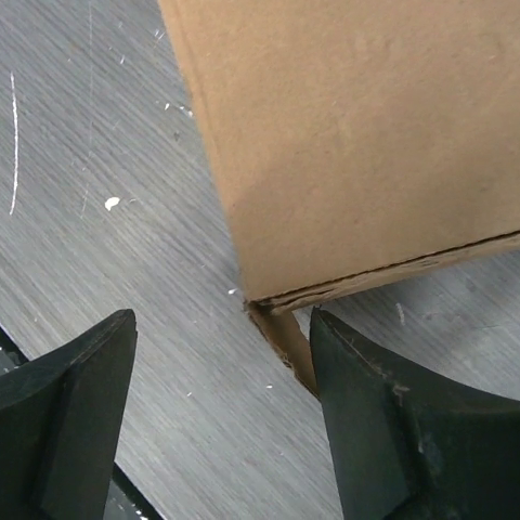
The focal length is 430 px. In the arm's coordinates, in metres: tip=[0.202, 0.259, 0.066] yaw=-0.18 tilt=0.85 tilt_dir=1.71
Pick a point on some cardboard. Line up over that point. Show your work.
Cardboard: at (390, 141)
Where the gripper would land: (260, 294)
Error right in the picture ≈ 0.055 m
Error up in the picture ≈ 0.055 m
Picture right, in the arm's axes = (cos(yaw), sin(yaw)) = (cos(-0.18), sin(-0.18)) = (0.984, -0.179)
Picture up, in the arm's axes = (-sin(yaw), cos(yaw)) = (0.179, 0.984)
Move = error right · picture right + error up · picture up = 0.055 · (0.984, -0.179) + 0.055 · (0.179, 0.984) = (0.064, 0.044) m
New position = tip + move = (0.202, 0.259) + (0.064, 0.044) = (0.266, 0.303) m
Length of the move = √(0.064² + 0.044²) = 0.078 m
Lined up already (within 0.02 m)? 0.078 ≥ 0.02, so no
